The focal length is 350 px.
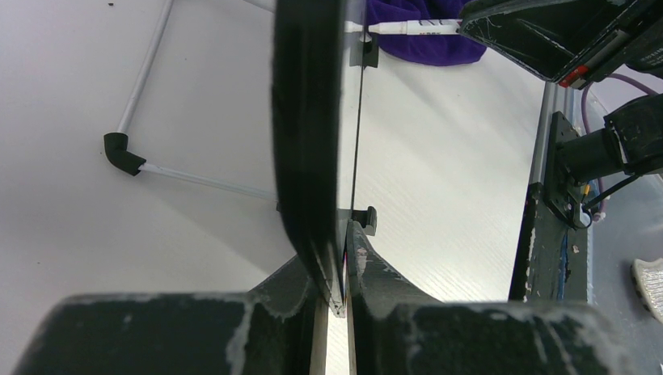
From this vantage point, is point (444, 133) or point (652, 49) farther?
point (444, 133)

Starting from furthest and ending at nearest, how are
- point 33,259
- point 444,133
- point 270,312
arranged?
point 444,133 > point 33,259 > point 270,312

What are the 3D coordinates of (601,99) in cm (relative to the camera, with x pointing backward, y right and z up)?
(-69.0, 55.0, 17.9)

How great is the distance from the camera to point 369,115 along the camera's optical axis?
0.310m

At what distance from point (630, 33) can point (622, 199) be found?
519mm

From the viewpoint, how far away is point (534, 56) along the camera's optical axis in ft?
0.809

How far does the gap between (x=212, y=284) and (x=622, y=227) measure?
2.135 feet

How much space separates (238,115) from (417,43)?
22.8cm

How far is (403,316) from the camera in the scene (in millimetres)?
33

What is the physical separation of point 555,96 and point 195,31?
1.824 feet

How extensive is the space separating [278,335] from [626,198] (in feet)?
2.583

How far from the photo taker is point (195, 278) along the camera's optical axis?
0.194 m

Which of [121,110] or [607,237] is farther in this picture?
[607,237]

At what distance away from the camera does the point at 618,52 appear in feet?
0.721

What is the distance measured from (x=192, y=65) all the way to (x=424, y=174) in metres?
0.214

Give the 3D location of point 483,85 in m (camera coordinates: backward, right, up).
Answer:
(-0.445, 0.198, 0.133)

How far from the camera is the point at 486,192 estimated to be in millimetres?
374

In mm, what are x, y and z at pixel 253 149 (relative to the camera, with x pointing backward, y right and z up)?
(-238, -53, 26)

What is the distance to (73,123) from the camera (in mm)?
186

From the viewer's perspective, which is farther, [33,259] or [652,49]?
[652,49]

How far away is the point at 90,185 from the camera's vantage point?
0.597 feet

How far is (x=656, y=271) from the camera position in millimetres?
532

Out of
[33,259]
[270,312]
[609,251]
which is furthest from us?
[609,251]
